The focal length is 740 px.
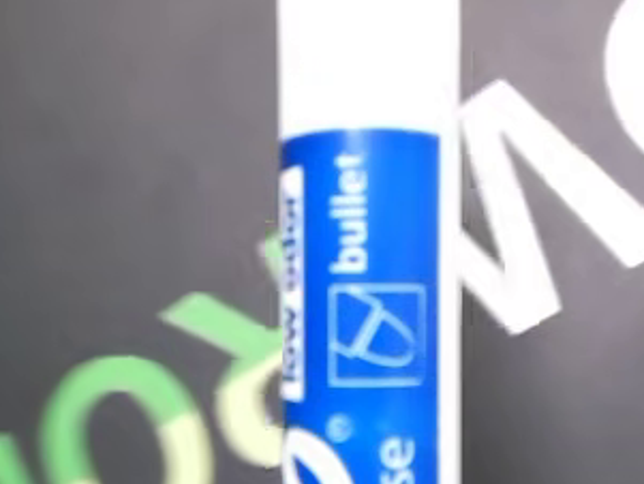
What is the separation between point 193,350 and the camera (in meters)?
0.147

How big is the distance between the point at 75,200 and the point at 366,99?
9.7 cm

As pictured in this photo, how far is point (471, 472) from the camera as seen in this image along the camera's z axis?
123 millimetres

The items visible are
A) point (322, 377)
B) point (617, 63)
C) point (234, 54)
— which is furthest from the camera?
point (234, 54)

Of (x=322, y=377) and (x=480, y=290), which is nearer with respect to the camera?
(x=322, y=377)

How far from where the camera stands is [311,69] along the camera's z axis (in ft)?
0.271

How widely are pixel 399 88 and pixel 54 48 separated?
106mm

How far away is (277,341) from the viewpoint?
0.139 m

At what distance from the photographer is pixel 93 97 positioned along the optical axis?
15.8 cm

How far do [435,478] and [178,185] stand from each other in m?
0.088

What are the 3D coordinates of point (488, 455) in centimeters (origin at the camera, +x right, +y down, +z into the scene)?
(2.8, 3.6, 12.1)

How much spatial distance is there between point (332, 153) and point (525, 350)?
5.7 centimetres

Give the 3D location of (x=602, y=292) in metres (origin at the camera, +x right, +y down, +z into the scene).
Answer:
(0.044, 0.008, 0.114)

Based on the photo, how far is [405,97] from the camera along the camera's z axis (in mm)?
81

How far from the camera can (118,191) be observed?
0.509ft

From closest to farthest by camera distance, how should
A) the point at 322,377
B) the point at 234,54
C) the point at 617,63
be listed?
the point at 322,377 → the point at 617,63 → the point at 234,54

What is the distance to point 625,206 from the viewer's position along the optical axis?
11.3cm

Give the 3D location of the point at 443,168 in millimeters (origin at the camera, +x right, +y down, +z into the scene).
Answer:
(14, -8, 83)

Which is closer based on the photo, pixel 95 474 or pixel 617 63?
pixel 617 63

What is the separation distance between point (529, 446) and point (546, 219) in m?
0.037

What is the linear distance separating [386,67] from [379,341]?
29 millimetres

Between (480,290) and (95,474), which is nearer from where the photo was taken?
(480,290)

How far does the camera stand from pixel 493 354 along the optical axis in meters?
0.122
